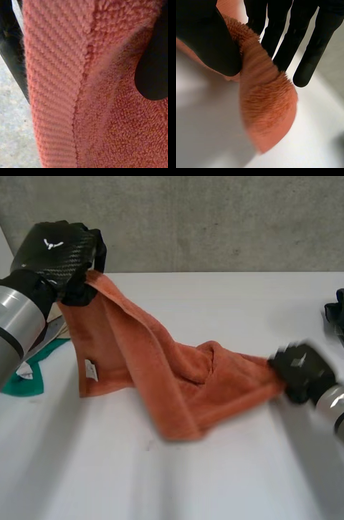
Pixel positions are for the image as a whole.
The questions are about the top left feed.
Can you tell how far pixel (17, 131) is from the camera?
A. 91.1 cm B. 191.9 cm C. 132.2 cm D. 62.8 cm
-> D.
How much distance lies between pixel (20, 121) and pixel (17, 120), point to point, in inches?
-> 0.3 in
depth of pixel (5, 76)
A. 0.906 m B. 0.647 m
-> B.
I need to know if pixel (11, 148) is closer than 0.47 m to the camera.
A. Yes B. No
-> B.
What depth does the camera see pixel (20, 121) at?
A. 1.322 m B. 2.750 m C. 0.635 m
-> C.
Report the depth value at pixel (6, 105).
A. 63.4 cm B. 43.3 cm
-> A.
